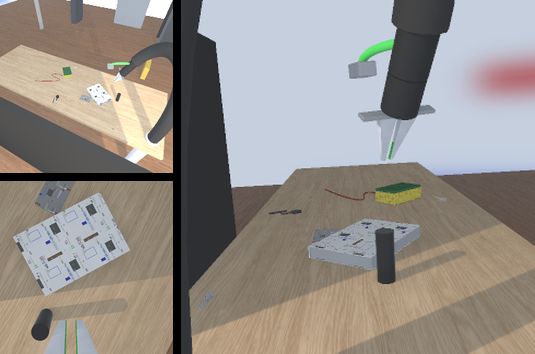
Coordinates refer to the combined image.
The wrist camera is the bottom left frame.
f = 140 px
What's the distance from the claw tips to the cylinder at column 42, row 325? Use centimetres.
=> Something like 11.3 cm.
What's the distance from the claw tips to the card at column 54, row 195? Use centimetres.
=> Something like 26.3 cm.
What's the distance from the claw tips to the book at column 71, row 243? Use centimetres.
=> Something like 17.8 cm.
